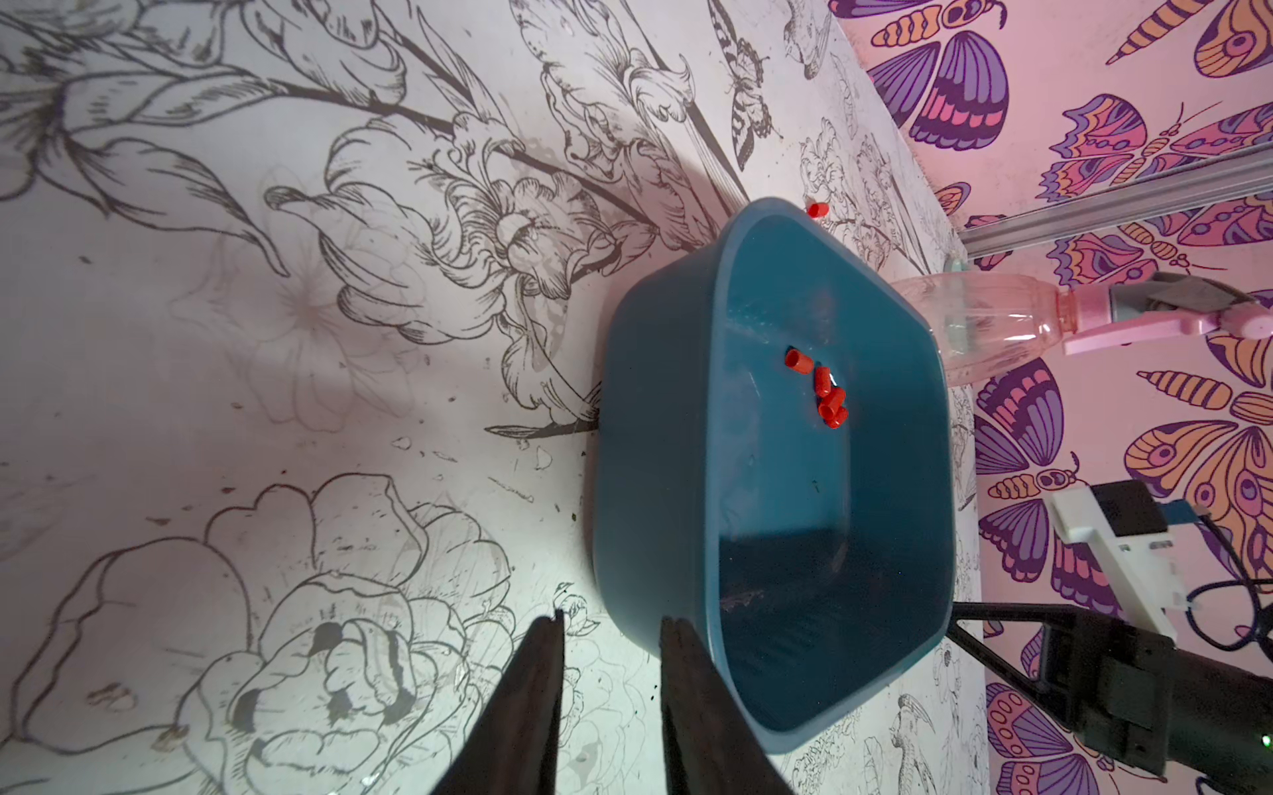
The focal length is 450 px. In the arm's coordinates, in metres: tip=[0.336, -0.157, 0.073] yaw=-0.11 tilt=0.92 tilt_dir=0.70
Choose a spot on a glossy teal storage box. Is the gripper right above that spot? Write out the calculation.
Glossy teal storage box: at (776, 528)
Going straight down, the gripper lands at: (479, 582)
Offset right in the picture ≈ 0.172 m
Offset up in the picture ≈ 0.000 m
Picture right, in the arm's axes = (cos(yaw), sin(yaw)) = (cos(-0.11), sin(-0.11)) = (0.994, -0.110)
Picture up, in the arm's axes = (-sin(yaw), cos(yaw)) = (0.110, 0.994)
Move = offset right * picture right + offset up * picture up = 0.172 * (0.994, -0.110) + 0.000 * (0.110, 0.994) = (0.171, -0.019) m
Target = tip + move = (0.336, -0.157) + (0.171, -0.019) = (0.507, -0.176) m
Length of the move = sqrt(0.171^2 + (-0.019)^2) = 0.172 m
Lined up (within 0.02 m)? 0.172 >= 0.02, so no
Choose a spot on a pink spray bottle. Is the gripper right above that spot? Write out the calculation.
Pink spray bottle: at (996, 318)
Going straight down, the gripper lands at: (479, 582)
Offset right in the picture ≈ 0.319 m
Offset up in the picture ≈ 0.124 m
Picture right, in the arm's axes = (cos(yaw), sin(yaw)) = (cos(-0.11), sin(-0.11)) = (0.994, -0.110)
Picture up, in the arm's axes = (-sin(yaw), cos(yaw)) = (0.110, 0.994)
Move = offset right * picture right + offset up * picture up = 0.319 * (0.994, -0.110) + 0.124 * (0.110, 0.994) = (0.331, 0.088) m
Target = tip + move = (0.336, -0.157) + (0.331, 0.088) = (0.667, -0.069) m
Length of the move = sqrt(0.331^2 + 0.088^2) = 0.342 m
Lined up (within 0.02 m)? 0.342 >= 0.02, so no
